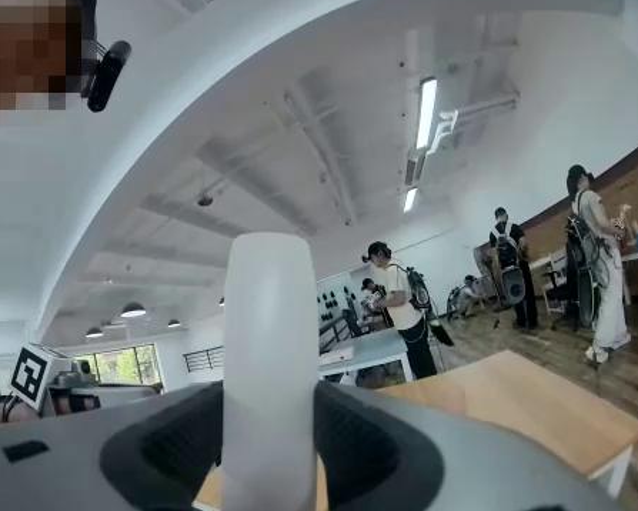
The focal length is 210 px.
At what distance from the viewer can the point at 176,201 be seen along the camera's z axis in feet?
10.598

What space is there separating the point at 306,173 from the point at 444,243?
4.159 meters

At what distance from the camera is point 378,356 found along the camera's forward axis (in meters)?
1.623

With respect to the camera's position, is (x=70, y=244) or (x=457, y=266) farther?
(x=457, y=266)

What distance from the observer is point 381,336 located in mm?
2298

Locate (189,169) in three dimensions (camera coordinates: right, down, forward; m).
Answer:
(-1.840, -1.334, 2.720)

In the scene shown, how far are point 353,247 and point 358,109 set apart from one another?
14.125 feet

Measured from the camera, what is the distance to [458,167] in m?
4.435

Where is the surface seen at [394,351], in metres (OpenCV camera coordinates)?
(0.617, 0.734, 1.598)

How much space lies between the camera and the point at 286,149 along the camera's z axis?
3117 millimetres

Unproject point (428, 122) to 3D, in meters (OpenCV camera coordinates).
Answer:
(1.377, -1.611, 2.403)

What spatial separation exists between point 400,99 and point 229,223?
4.077 metres

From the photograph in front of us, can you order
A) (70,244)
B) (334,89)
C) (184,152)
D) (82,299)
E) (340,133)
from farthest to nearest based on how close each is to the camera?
(82,299) → (340,133) → (334,89) → (70,244) → (184,152)

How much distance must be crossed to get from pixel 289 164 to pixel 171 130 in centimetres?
288.2

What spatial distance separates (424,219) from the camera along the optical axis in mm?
5931

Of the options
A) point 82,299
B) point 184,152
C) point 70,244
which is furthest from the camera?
point 82,299

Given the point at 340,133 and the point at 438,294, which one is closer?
the point at 340,133

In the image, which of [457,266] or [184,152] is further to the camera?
[457,266]

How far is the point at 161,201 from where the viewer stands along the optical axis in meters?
3.063

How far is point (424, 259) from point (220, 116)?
5.995 metres

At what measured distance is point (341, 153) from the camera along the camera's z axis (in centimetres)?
355.5

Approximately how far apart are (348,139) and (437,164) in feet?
6.962

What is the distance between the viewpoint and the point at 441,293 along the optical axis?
550.7 cm
